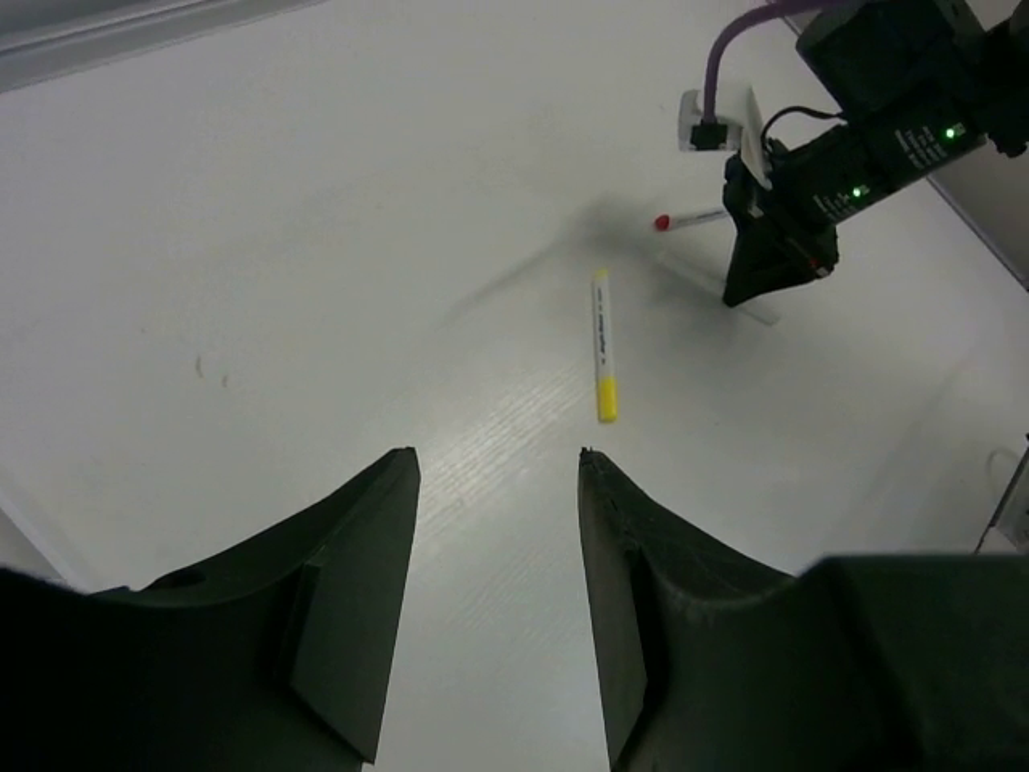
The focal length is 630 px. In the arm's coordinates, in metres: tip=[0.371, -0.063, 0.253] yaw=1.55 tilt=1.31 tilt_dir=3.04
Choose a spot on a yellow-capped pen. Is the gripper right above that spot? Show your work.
Yellow-capped pen: at (602, 290)
Going straight down, the gripper lands at: (384, 589)
Gap right in the image ≈ 0.150 m
Gap up in the image ≈ 0.226 m
Image right, in the arm's axes = (cos(yaw), sin(yaw)) = (cos(1.55), sin(1.55)) = (0.021, 1.000)
Image up, in the arm's axes = (-sin(yaw), cos(yaw)) = (-1.000, 0.021)
Move = gap right × image right + gap up × image up = 0.150 × (0.021, 1.000) + 0.226 × (-1.000, 0.021) = (-0.223, 0.155) m
Target = tip + move = (0.371, -0.063) + (-0.223, 0.155) = (0.148, 0.092) m
Distance to move = √((-0.223)² + 0.155²) = 0.272 m
Lined up (within 0.02 m)? 0.272 ≥ 0.02, so no
